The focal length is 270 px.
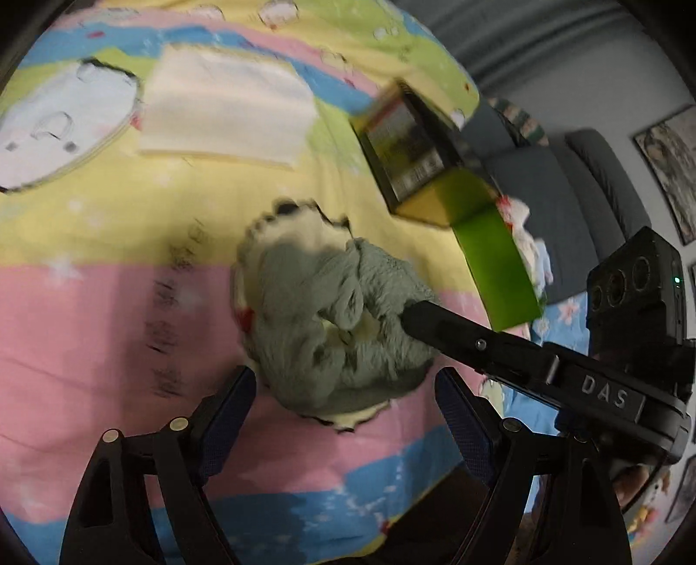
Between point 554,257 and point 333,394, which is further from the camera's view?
point 554,257

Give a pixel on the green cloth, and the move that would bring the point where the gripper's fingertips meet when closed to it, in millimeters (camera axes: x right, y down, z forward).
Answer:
(339, 321), offset (-2, -24, -15)

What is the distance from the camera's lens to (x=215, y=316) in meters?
0.117

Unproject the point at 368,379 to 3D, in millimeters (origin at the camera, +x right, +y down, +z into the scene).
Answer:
(10, 36, 114)

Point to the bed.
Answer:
(87, 347)

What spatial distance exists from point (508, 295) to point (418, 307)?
0.761ft

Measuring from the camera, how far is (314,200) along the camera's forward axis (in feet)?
0.612

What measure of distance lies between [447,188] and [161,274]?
0.231 metres

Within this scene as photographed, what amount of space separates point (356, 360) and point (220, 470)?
70 millimetres

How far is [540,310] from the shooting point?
10.06 inches

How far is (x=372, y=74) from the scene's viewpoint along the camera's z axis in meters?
0.415

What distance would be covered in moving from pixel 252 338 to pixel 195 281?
0.133ft

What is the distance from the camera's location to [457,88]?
0.495m

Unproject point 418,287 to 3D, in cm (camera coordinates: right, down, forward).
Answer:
(3.7, -0.5, 13.2)

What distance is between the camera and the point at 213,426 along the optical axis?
70 millimetres

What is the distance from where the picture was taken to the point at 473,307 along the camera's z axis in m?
0.289

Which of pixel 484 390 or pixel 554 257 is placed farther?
pixel 554 257

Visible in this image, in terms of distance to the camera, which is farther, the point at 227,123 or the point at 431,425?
the point at 431,425

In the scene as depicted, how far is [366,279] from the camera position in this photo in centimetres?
12.6
